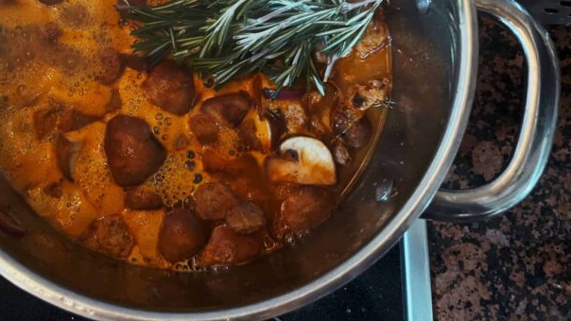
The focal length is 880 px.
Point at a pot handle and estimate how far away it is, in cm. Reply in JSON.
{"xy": [529, 124], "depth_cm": 40.2}
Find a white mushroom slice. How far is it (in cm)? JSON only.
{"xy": [302, 162], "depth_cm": 47.9}
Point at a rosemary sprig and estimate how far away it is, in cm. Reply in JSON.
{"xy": [261, 16], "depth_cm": 47.4}
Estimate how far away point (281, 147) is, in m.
0.48
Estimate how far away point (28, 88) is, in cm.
48.6
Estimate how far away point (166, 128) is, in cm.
48.6
